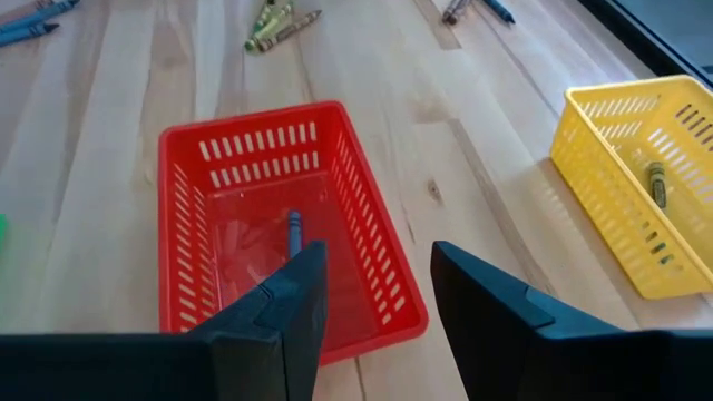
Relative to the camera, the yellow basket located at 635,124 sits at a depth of 28.8 cm.
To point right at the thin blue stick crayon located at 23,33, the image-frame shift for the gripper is up.
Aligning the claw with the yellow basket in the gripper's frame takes 21.6 cm right and 1.0 cm up.
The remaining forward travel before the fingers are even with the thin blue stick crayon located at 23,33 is 27.8 cm.
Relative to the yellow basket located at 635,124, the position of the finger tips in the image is lower.
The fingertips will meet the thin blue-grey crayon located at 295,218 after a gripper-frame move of 4.8 cm left, 4.0 cm down and 12.1 cm forward.
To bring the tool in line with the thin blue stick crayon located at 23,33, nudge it left.
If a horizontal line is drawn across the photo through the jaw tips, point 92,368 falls below it.
